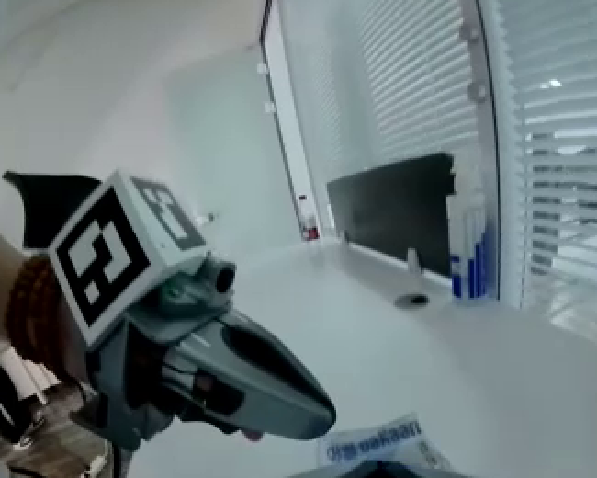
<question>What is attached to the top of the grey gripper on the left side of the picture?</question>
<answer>It is a white cube with black-and-white square marker patterns on its faces.</answer>
<question>camera to pixel (136,212) distance pls
(in cm) Format: JSON</question>
<answer>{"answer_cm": 13.9}</answer>
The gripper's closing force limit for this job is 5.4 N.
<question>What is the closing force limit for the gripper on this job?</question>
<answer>5.4 N</answer>
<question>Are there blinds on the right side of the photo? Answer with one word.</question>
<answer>Yes</answer>
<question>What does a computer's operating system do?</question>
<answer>It manages the computer's hardware and lets other programs run on it.</answer>
<question>Can you tell how far pixel (517,192) is from the camera, in cm? Format: JSON</question>
<answer>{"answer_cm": 34.1}</answer>
<question>Can you estimate how far pixel (544,447) is from the pack at (379,445), in cm? Format: JSON</question>
<answer>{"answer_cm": 15.0}</answer>
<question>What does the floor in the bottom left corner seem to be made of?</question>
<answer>Wood or wood-look planks</answer>
<question>What's the depth of the pack at (379,445) in this frame, in cm? Format: JSON</question>
<answer>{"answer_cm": 19.1}</answer>
